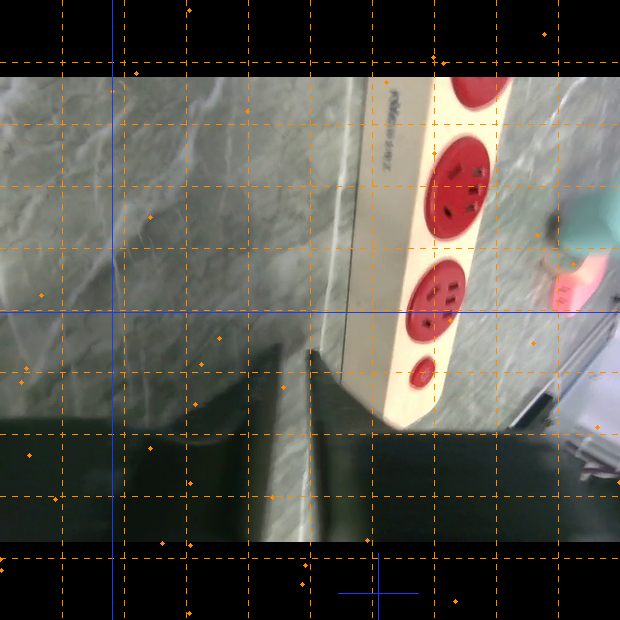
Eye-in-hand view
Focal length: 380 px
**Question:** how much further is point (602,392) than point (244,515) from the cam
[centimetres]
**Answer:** approx. 54.0 cm

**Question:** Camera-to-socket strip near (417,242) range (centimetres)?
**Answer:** approx. 13.4 cm

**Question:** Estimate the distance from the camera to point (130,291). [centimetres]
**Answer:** approx. 10.9 cm

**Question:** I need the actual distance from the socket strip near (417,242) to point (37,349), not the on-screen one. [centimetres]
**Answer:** approx. 12.1 cm

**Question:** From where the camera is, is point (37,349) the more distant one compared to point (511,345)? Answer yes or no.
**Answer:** no

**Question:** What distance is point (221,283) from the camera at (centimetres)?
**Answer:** approx. 12.6 cm

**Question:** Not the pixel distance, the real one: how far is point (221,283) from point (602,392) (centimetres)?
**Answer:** approx. 71.8 cm

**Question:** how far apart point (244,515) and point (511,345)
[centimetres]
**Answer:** approx. 30.5 cm

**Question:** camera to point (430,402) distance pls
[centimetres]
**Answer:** approx. 18.9 cm

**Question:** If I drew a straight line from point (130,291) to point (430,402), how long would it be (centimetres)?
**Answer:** approx. 14.7 cm

